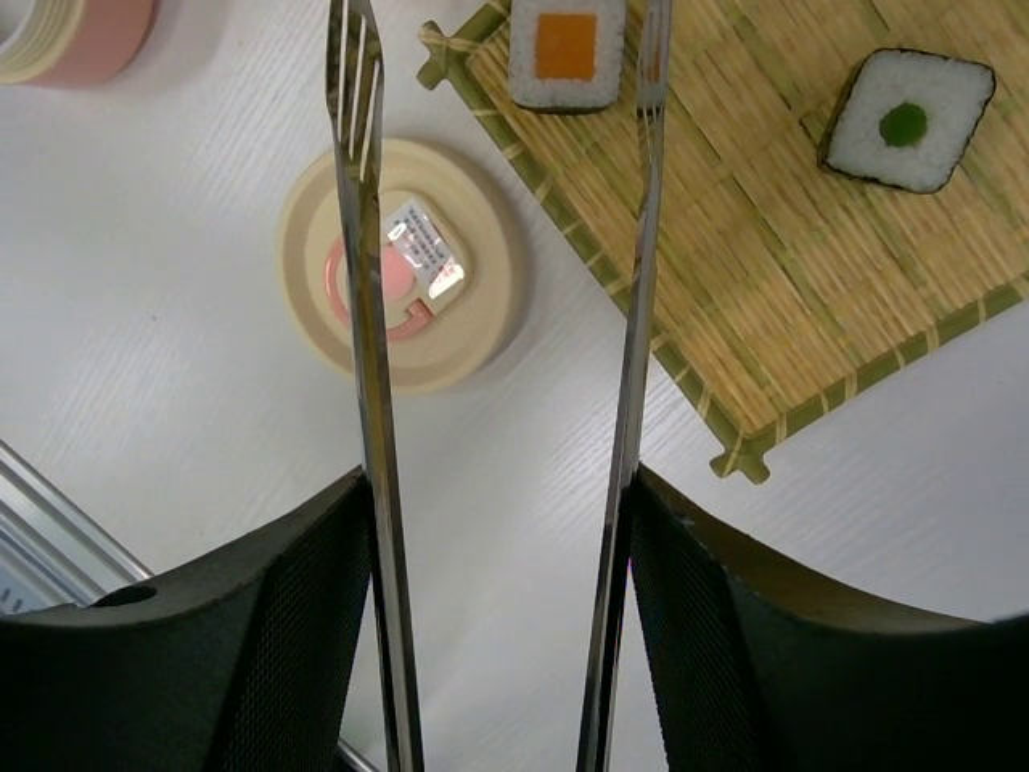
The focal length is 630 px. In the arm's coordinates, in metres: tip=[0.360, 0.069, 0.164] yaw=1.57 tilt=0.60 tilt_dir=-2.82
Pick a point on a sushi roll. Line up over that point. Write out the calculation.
Sushi roll: pixel (912, 105)
Spot straight below the gripper: (574, 340)
Offset right in the picture ≈ 0.114 m
Offset up in the picture ≈ 0.093 m
Picture right, in the arm's axes = (cos(yaw), sin(yaw)) = (cos(1.57), sin(1.57)) = (0.001, 1.000)
Picture up, in the arm's axes = (-sin(yaw), cos(yaw)) = (-1.000, 0.001)
Move = offset right × picture right + offset up × picture up = 0.114 × (0.001, 1.000) + 0.093 × (-1.000, 0.001) = (-0.093, 0.114) m
Goal = tip + move = (0.360, 0.069) + (-0.093, 0.114) = (0.267, 0.183) m
Distance to move = √((-0.093)² + 0.114²) = 0.147 m
Lined up already (within 0.02 m)? 0.147 ≥ 0.02, so no
